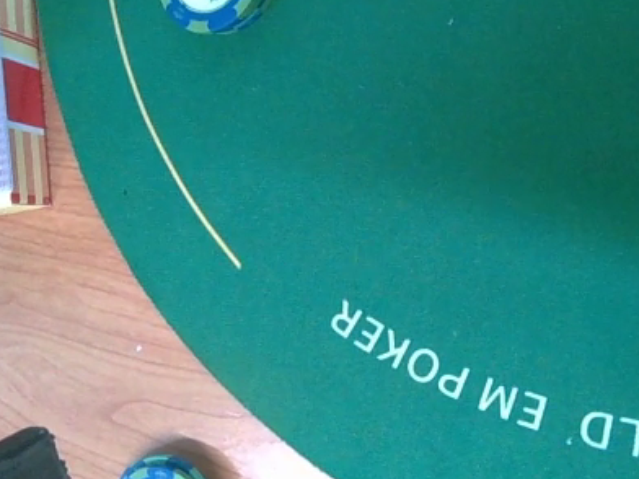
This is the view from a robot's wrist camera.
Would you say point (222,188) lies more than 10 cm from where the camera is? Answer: yep
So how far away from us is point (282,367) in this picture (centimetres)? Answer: 21.5
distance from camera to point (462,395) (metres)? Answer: 0.191
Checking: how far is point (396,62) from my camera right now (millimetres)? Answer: 200
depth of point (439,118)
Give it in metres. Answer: 0.195
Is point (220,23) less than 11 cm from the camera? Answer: nope
